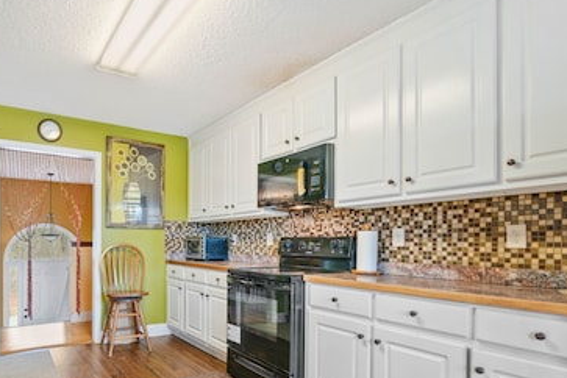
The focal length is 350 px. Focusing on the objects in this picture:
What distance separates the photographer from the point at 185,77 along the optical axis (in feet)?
9.11

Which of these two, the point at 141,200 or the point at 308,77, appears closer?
the point at 308,77

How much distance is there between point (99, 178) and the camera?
3.46 metres

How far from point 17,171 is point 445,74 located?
539 centimetres

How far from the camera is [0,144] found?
2.89 metres

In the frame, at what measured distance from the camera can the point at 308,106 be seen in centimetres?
281

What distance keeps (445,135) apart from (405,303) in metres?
0.88

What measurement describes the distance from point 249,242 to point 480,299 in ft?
8.13

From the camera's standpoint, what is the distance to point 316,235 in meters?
3.08

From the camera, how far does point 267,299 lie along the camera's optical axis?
7.92 ft

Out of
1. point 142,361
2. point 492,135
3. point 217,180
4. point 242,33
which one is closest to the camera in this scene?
point 492,135

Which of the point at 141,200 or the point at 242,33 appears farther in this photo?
the point at 141,200

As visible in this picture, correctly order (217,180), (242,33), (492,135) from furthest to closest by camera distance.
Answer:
(217,180) → (242,33) → (492,135)

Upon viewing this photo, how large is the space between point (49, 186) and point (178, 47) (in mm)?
4466

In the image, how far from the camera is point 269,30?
7.61ft

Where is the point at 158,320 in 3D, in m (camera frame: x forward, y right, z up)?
(3.68, -1.45, -1.51)

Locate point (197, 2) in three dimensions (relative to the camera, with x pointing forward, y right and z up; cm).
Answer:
(197, -49, 98)

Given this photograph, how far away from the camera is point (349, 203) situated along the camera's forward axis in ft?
8.19

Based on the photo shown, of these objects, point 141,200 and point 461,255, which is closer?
point 461,255

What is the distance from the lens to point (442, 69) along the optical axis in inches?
84.3

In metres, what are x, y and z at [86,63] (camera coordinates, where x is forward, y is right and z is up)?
(2.42, -1.43, 0.90)

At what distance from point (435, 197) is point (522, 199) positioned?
39cm

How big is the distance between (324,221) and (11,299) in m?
4.91
